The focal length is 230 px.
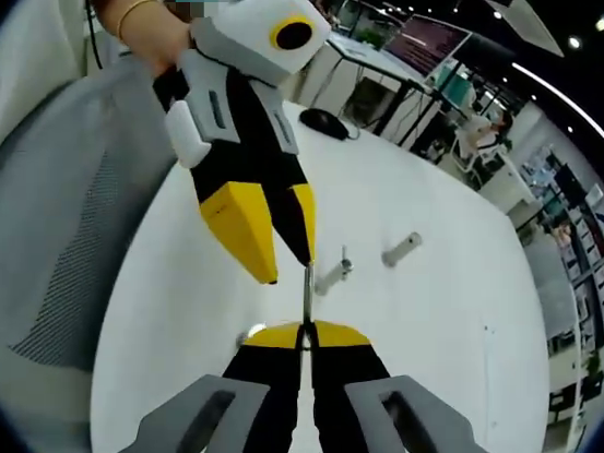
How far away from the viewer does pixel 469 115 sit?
4.543 feet

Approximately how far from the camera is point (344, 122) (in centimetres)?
52.1

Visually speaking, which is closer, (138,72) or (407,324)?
(138,72)

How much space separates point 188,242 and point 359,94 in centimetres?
250.5

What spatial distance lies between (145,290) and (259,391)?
19.2 centimetres

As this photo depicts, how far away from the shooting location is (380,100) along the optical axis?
2073 millimetres

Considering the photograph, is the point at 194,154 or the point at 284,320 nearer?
the point at 194,154

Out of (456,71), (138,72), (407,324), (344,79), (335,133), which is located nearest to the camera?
(138,72)

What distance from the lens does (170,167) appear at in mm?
277

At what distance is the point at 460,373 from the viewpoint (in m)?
0.242

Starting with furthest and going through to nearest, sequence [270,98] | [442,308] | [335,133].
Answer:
[335,133] → [442,308] → [270,98]

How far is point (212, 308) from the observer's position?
20.1 cm

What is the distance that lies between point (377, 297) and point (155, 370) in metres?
0.263

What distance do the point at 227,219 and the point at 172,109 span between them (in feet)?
0.191

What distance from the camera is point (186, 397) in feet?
0.144

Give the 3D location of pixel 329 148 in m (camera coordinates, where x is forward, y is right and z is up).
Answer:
(0.425, 0.053, 0.149)

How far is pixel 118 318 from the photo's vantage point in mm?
155

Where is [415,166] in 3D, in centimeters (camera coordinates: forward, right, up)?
(53.9, 29.8, 15.5)

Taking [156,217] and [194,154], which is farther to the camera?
[156,217]

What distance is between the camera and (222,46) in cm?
9.1

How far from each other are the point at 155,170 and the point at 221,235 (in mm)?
234

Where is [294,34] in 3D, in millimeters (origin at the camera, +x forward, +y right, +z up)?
(98, -4, 109)

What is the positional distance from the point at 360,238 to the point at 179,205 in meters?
0.245
